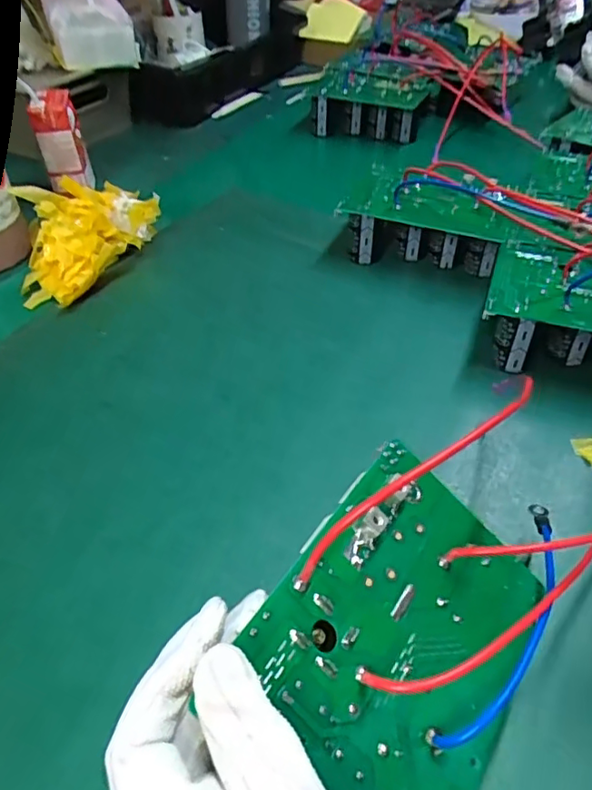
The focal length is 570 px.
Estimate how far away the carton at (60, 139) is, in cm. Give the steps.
Edges: (53, 88), (80, 184)
Physical size: about 11.2 cm
Apparent size = sqrt((80 - 53)^2 + (184 - 88)^2) = 100 px
Distance from the camera = focal length * physical size / apparent size = 570 * 11.2 / 100 = 63.8 cm
